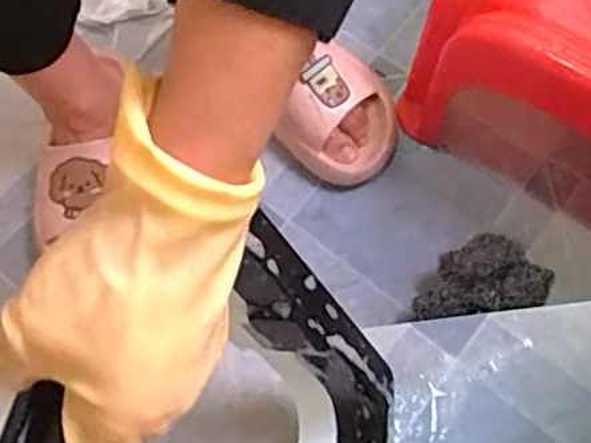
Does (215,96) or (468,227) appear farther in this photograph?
(468,227)

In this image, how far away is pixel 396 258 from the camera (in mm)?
754

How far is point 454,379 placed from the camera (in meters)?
0.549

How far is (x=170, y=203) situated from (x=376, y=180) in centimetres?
53.3

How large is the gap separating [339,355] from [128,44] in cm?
56.0

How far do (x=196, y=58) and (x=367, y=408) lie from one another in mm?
285

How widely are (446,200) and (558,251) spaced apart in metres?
0.120

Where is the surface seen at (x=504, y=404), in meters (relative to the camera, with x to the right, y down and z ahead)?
(0.147, 0.125, 0.543)

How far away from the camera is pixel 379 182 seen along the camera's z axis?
78.0 centimetres

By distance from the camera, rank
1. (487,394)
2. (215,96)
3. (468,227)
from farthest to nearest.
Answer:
(468,227) → (487,394) → (215,96)

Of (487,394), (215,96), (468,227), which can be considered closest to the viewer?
(215,96)

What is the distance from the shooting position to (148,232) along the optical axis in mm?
269

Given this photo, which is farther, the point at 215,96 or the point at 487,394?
the point at 487,394

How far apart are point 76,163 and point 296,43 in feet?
1.692

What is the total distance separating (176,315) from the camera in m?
0.283

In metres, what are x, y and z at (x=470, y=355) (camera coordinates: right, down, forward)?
(0.127, 0.094, 0.556)

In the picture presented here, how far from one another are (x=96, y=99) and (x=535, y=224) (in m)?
0.443

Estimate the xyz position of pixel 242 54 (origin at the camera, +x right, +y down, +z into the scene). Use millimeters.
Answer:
(-17, -57, 256)

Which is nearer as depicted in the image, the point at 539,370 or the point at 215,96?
the point at 215,96

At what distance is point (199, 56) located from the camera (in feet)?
0.848

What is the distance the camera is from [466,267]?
70.2 centimetres

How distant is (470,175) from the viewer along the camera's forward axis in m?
0.780

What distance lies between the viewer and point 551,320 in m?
0.557
